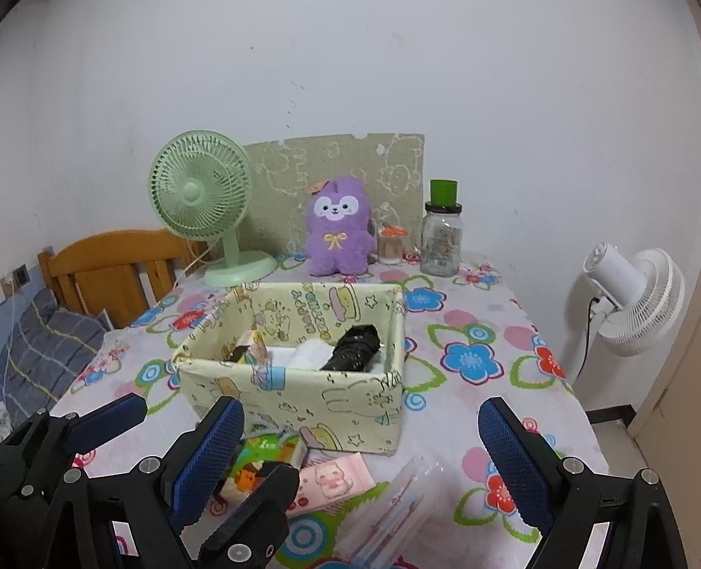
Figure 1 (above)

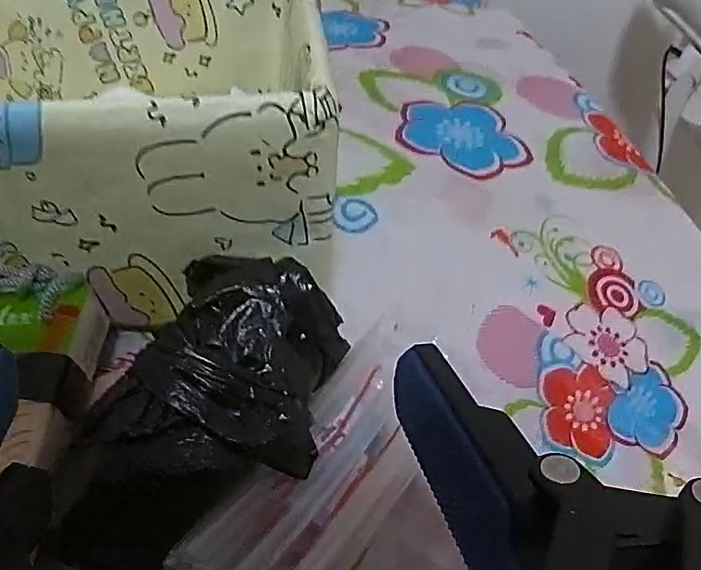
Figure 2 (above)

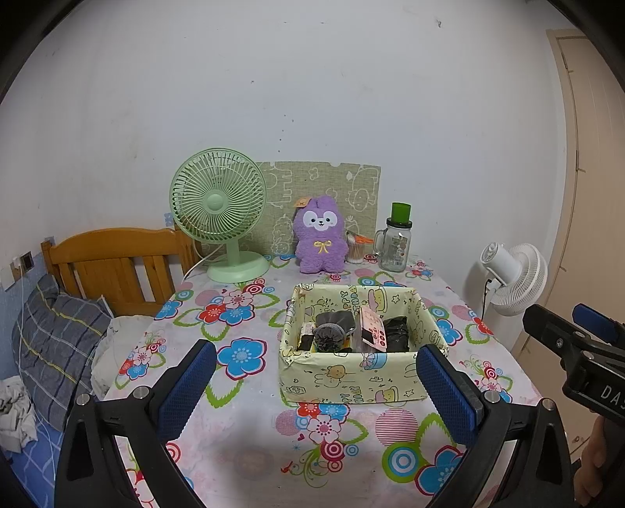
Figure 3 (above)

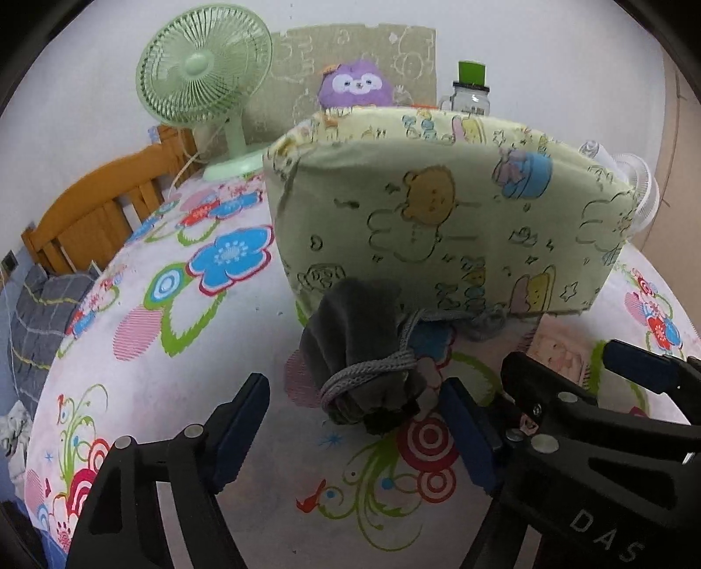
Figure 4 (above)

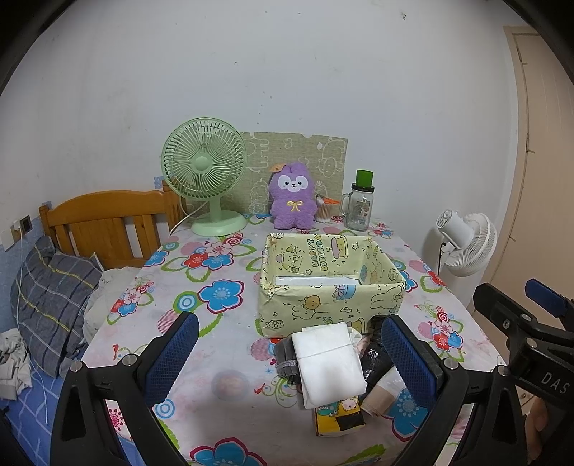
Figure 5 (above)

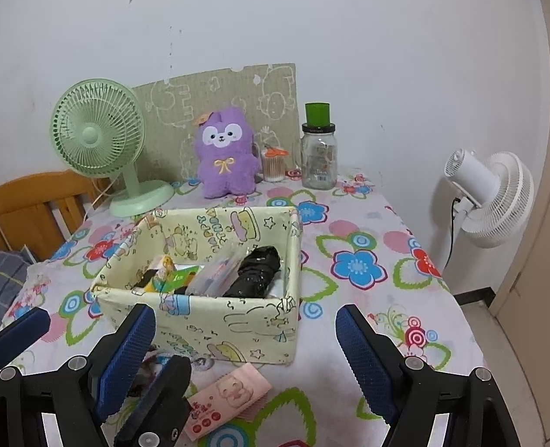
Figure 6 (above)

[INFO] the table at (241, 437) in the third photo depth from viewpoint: 23.4cm
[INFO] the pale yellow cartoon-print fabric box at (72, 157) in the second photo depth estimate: 14.7cm
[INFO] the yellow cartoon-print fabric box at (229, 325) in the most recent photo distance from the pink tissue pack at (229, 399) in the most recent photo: 7.7cm
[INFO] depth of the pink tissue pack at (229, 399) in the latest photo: 20.5cm
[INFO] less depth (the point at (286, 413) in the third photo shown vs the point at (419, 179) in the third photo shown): The point at (286, 413) in the third photo shown
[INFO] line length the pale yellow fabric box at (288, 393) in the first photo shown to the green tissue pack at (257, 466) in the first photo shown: 6.9cm
